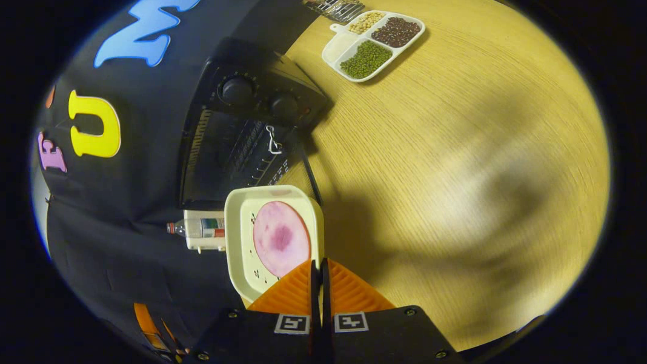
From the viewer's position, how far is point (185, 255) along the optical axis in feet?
2.94

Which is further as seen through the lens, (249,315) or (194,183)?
(194,183)

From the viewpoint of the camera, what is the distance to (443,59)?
144 mm

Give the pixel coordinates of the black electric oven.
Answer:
[243,134]

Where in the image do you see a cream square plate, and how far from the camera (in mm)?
[238,243], 217 mm

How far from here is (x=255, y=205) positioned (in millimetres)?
206

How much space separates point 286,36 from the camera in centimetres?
36.4

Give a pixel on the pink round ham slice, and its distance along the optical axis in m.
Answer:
(281, 238), 0.170 m

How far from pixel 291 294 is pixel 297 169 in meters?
0.23

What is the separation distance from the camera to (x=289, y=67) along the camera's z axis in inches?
10.08

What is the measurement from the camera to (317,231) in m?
0.14

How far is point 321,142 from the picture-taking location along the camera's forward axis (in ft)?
0.94

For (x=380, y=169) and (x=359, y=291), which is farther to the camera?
(x=380, y=169)

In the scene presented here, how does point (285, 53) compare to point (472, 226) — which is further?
point (285, 53)

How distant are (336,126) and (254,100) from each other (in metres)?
0.12

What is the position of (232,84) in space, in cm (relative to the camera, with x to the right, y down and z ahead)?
(-9.6, -11.8, 16.6)

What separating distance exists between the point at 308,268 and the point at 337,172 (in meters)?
0.16

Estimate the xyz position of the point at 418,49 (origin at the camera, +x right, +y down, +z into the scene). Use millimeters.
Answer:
(118, -184, 164)

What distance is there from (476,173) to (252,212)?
9.23 inches

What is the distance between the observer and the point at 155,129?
46.3cm
